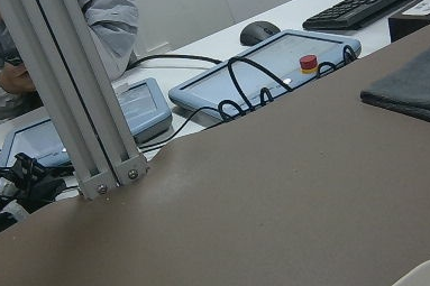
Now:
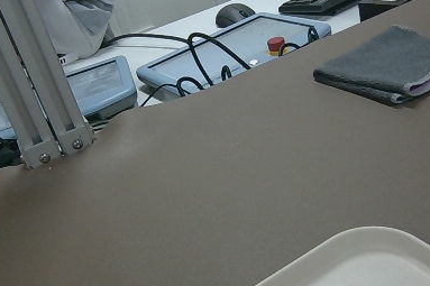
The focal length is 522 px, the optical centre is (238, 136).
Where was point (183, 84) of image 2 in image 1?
[224, 107]
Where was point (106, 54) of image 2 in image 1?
[133, 76]
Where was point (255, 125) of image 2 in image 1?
[309, 149]
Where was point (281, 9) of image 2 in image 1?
[305, 25]
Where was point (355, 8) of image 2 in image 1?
[381, 22]
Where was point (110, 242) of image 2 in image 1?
[183, 275]
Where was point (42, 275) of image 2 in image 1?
out of view
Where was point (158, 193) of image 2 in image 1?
[223, 223]
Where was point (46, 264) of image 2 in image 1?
out of view
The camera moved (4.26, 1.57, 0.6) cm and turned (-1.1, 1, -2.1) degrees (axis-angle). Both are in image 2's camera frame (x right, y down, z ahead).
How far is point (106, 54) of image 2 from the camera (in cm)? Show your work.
Same point in image 1: (133, 76)
Lens distortion: small
Without the rotation = (133, 76) rotated by (1.1, -1, 2.1) degrees = (126, 62)
Disparity in x = 126 - 106 = 20 px
Pixels from centre = 126 - 238 = -112 px
Depth = (focal length * move right - pixels from centre * move ahead) / disparity = (522 * 4.26 - (-112) * 0.6) / 20 = (2223.72 - (-67.2)) / 20 = 2290.92 / 20 = 114.5 cm
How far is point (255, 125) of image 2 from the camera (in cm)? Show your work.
Same point in image 1: (309, 149)
Lens distortion: small
Without the rotation = (309, 149) rotated by (1.1, -1, 2.1) degrees = (299, 141)
Disparity in x = 299 - 255 = 44 px
Pixels from centre = 299 - 238 = 61 px
Depth = (focal length * move right - pixels from centre * move ahead) / disparity = (522 * 4.26 - 61 * 0.6) / 44 = (2223.72 - 36.6) / 44 = 2187.12 / 44 = 49.7 cm
